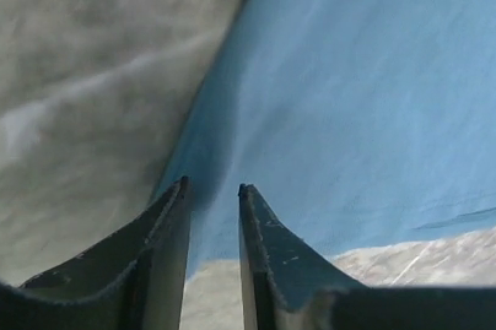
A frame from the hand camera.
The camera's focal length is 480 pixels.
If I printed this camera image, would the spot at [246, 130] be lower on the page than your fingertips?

no

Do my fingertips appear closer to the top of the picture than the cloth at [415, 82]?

no

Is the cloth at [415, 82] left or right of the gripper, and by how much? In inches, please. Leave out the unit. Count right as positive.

3.2

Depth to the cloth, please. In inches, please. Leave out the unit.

7.9

